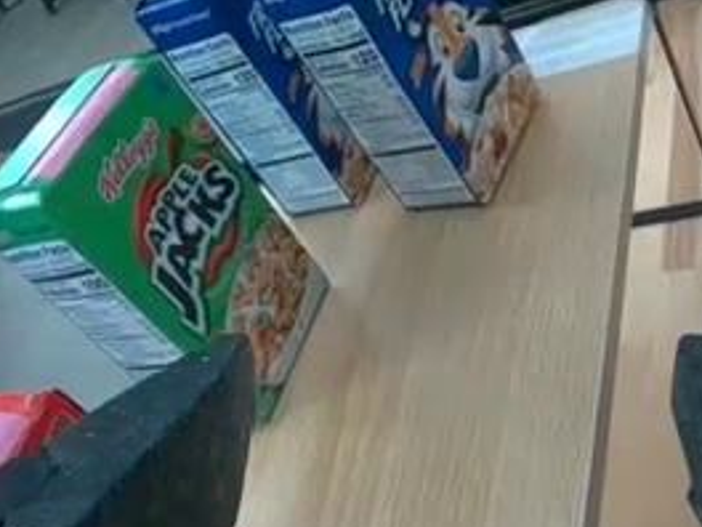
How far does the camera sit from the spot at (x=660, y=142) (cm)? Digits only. 53.0
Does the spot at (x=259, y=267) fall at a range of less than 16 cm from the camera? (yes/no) No.
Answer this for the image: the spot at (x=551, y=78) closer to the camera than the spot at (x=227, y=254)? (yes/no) No.
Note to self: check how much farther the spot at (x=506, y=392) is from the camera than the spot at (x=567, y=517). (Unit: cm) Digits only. 4.0
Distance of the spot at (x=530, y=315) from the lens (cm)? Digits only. 29.2
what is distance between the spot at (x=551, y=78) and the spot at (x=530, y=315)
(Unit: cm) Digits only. 13.6
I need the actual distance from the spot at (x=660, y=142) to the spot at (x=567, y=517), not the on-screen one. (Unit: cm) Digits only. 35.6
